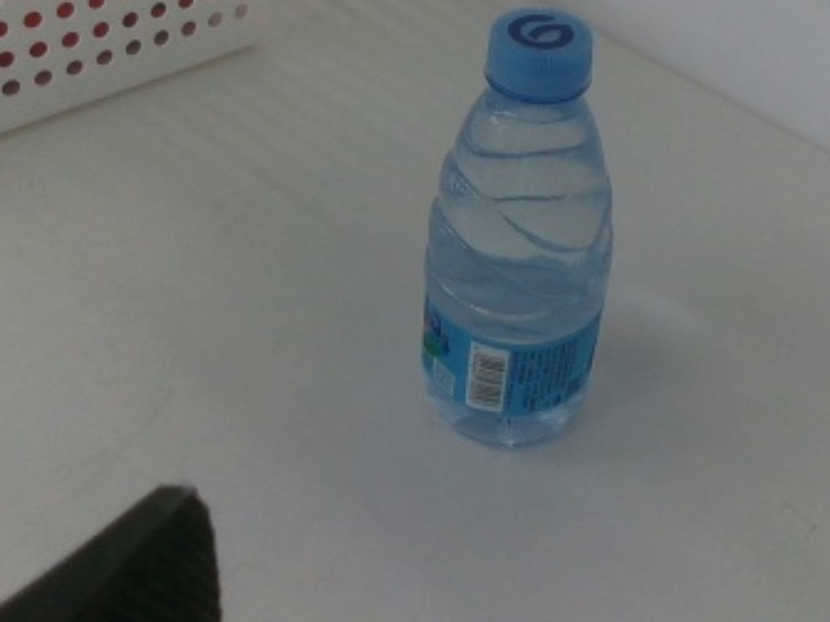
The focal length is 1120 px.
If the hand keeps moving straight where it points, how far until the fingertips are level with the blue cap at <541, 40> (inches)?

That'd be 9.2 inches.

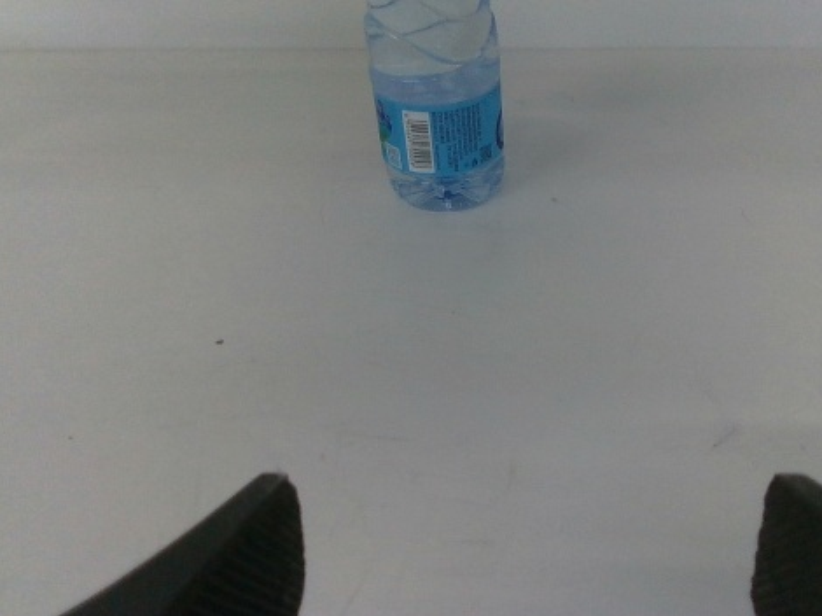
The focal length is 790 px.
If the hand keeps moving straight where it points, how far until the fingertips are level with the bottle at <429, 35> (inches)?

That'd be 11.4 inches.

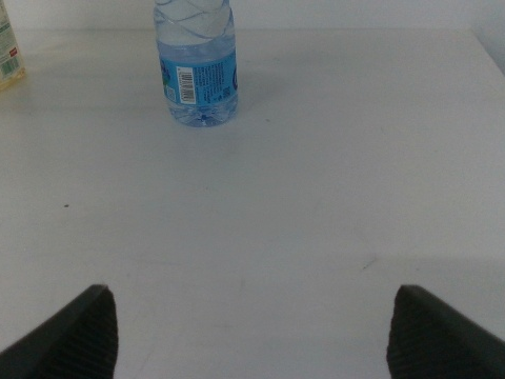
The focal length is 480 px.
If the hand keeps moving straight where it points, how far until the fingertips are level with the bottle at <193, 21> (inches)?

That'd be 11.3 inches.

